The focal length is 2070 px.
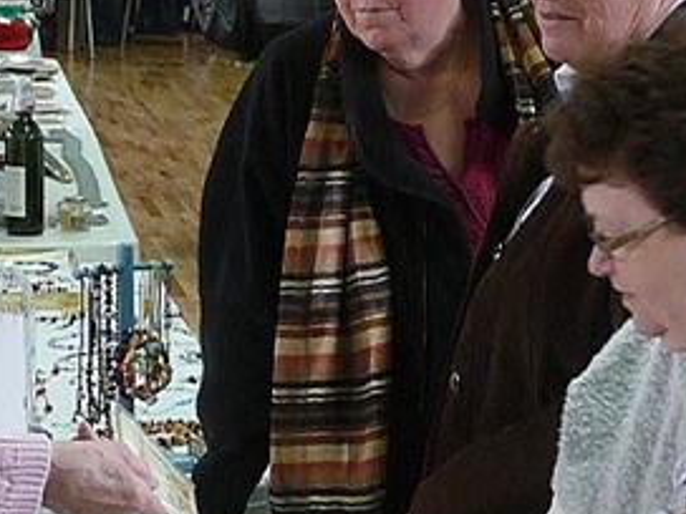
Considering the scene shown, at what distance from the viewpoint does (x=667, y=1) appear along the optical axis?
238 cm

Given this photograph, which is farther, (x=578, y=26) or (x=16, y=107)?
(x=16, y=107)

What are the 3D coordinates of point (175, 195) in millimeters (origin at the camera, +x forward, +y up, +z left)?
(8325, 248, 673)

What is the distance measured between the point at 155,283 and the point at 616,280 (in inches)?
47.3

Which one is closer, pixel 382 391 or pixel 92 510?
pixel 92 510

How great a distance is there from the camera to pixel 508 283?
7.32 ft

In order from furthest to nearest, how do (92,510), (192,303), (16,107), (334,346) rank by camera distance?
(192,303) → (16,107) → (334,346) → (92,510)

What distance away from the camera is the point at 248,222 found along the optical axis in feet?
8.40

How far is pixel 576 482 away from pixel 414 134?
2.51 feet

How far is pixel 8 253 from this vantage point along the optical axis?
366 centimetres

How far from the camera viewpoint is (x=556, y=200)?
7.27 feet

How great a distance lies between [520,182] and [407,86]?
34cm

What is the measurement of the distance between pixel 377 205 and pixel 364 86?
15 centimetres

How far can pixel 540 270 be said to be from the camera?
85.9 inches

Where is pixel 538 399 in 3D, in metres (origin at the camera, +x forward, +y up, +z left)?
(2.19, -0.15, -0.21)

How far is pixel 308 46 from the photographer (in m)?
2.59

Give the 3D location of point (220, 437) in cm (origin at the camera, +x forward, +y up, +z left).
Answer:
(256, -22, 15)

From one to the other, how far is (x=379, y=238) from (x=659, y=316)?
76 centimetres

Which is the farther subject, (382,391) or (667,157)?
(382,391)

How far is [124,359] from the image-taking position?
283cm

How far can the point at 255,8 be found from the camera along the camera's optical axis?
6.34 m

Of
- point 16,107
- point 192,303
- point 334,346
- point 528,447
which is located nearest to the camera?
point 528,447

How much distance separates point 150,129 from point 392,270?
25.3ft
